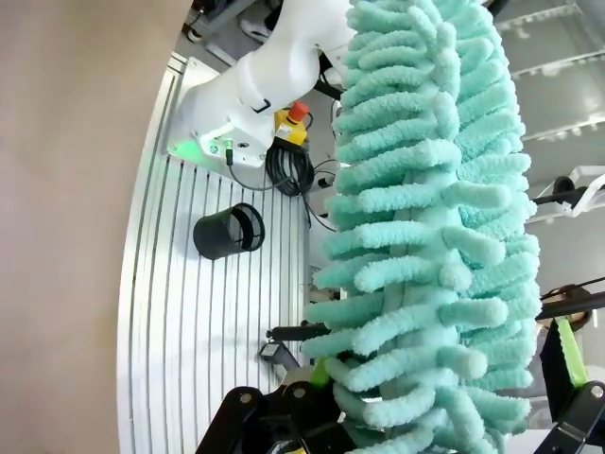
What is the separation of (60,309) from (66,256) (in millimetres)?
49

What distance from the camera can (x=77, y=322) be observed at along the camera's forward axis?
26.3cm

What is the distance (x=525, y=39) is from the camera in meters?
1.80

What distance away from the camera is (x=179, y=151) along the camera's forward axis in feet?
1.72

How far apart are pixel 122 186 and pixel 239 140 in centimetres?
29.1

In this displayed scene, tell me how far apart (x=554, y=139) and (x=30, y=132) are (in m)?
2.63

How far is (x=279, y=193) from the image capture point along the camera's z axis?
78.5cm

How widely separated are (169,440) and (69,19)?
0.61 metres

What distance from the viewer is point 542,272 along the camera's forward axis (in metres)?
1.93

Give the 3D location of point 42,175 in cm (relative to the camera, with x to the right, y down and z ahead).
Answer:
(-24.2, -6.3, 23.8)

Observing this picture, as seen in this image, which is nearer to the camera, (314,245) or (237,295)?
(237,295)

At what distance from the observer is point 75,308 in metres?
0.26

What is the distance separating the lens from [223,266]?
60.5 cm

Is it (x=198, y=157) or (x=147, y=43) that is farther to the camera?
(x=198, y=157)

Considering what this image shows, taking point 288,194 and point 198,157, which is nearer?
point 198,157

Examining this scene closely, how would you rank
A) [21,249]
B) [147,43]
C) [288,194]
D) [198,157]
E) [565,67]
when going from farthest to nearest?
1. [565,67]
2. [288,194]
3. [198,157]
4. [147,43]
5. [21,249]

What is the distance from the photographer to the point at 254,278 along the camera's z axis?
67.1 centimetres

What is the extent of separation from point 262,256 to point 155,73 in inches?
17.09

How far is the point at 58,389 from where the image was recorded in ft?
0.76

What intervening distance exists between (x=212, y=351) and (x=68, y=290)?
337mm

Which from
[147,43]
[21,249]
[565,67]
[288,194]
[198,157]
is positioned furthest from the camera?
[565,67]

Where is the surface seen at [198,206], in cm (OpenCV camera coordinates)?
(-19.2, -6.6, 56.6)

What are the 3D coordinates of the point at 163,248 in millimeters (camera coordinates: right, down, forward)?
(-225, 6, 492)
